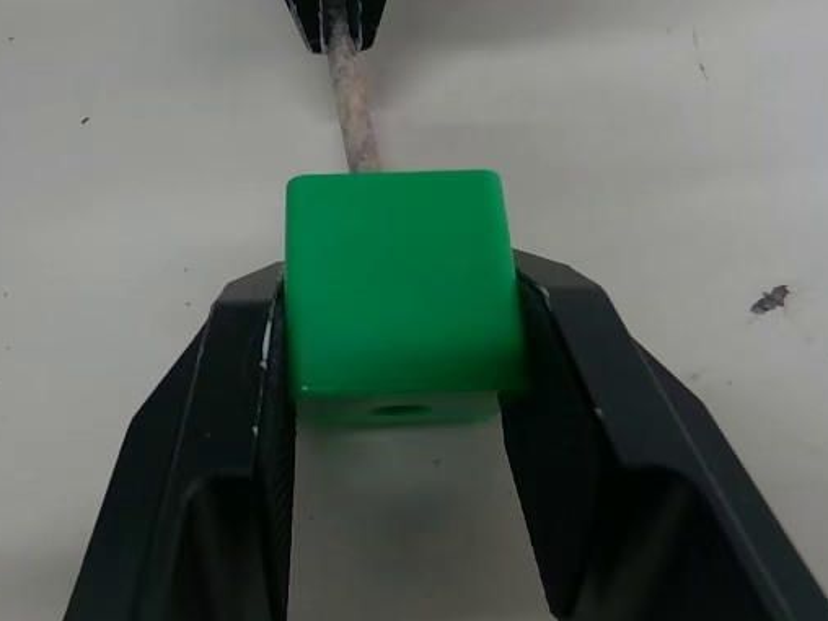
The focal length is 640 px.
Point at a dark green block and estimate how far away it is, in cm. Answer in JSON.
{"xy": [403, 290], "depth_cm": 7.5}
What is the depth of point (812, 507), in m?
0.087
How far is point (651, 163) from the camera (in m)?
0.111
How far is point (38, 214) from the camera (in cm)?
11.3
